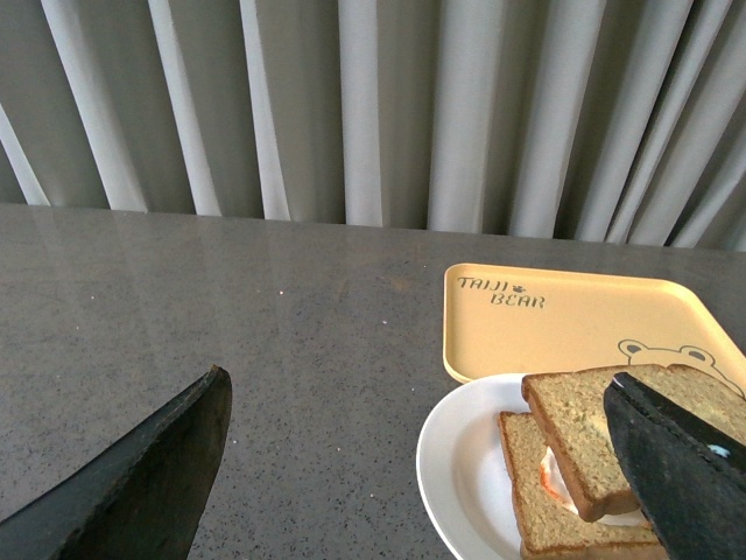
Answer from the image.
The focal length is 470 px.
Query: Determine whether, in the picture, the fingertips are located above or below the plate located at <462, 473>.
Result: above
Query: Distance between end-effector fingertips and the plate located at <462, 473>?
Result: 27.8 cm
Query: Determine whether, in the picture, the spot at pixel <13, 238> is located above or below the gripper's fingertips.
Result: above
